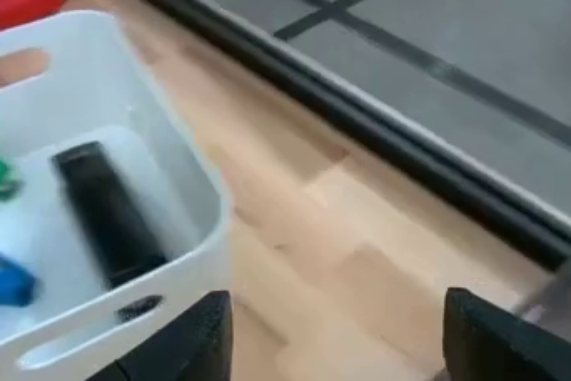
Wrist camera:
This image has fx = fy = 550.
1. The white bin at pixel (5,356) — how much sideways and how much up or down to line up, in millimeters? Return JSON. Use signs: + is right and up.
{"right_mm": -113, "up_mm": -53}
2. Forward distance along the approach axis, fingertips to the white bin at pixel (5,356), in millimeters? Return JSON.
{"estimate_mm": 67}
